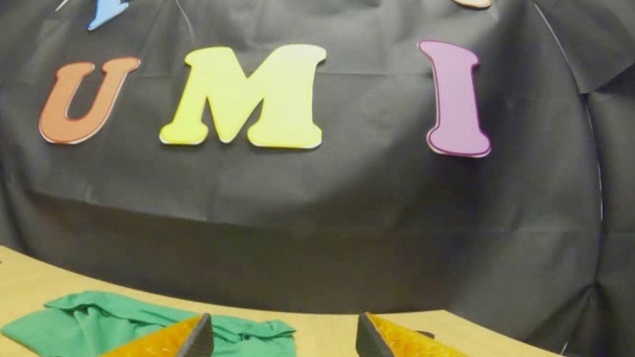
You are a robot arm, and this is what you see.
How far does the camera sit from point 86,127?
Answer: About 0.555 m
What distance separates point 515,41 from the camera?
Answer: About 0.624 m
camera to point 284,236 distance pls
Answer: About 0.535 m
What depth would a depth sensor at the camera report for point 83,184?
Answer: About 0.518 m
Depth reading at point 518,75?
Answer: About 0.605 m
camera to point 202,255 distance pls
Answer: About 0.523 m
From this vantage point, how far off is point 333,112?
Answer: About 0.587 m
